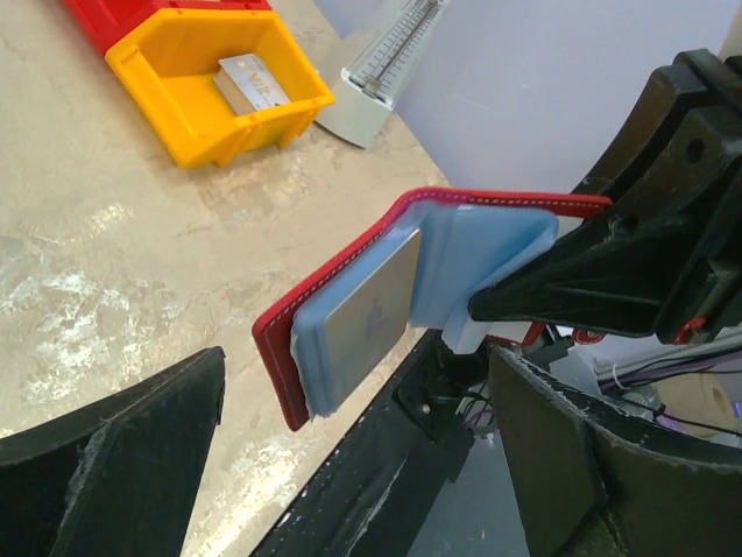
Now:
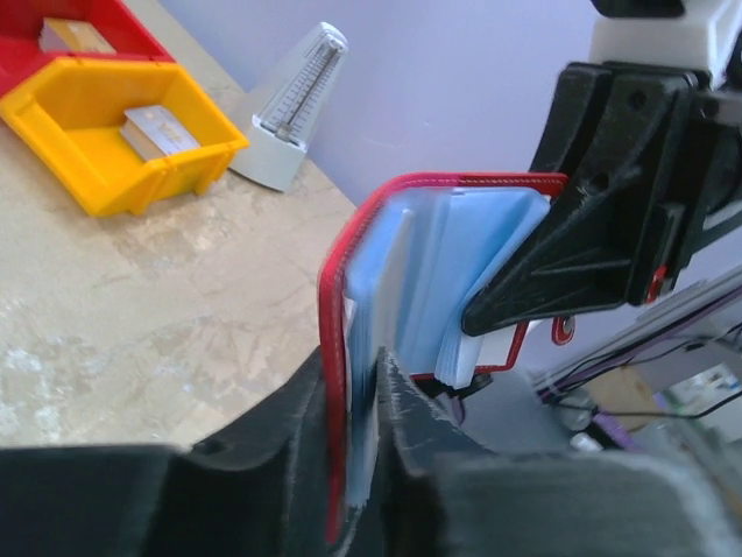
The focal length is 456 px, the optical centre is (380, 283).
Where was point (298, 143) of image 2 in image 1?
[385, 100]
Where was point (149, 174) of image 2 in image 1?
[235, 131]
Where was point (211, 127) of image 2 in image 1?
[299, 80]
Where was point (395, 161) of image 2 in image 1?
[485, 123]
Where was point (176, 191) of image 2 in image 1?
[260, 144]
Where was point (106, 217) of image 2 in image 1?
[194, 167]
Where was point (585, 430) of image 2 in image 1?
hidden
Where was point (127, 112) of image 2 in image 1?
[221, 61]
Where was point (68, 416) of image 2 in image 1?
[148, 354]
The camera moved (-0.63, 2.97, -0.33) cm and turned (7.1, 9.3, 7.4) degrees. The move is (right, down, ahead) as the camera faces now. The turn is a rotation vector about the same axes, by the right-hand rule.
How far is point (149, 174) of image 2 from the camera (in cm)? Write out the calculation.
In image 1: (235, 131)
Lens distortion: small
Corrected for the turn = (235, 131) rotated by (-7.1, -9.3, -7.4) degrees = (139, 208)
Parallax in y = 208 - 174 = 34 px
Pixels from centre = 208 - 283 = -75 px
Depth = (focal length * move down - pixels from centre * move ahead) / parallax = (456 * 2.97 - (-75) * (-0.33)) / 34 = (1354.32 - 24.75) / 34 = 1329.57 / 34 = 39.1 cm
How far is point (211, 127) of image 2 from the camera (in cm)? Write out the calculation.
In image 1: (299, 80)
Lens distortion: small
Corrected for the turn = (299, 80) rotated by (-7.1, -9.3, -7.4) degrees = (203, 153)
Parallax in y = 153 - 127 = 26 px
Pixels from centre = 153 - 283 = -130 px
Depth = (focal length * move down - pixels from centre * move ahead) / parallax = (456 * 2.97 - (-130) * (-0.33)) / 26 = (1354.32 - 42.9) / 26 = 1311.42 / 26 = 50.4 cm
